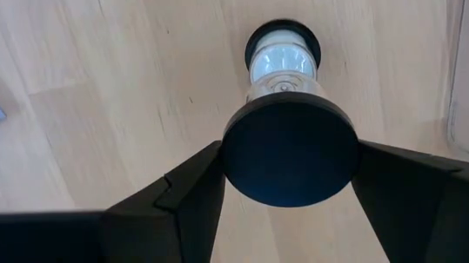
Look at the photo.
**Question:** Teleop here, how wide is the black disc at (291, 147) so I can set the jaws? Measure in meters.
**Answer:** 0.043 meters.

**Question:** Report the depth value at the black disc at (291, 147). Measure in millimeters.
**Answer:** 89 millimeters.

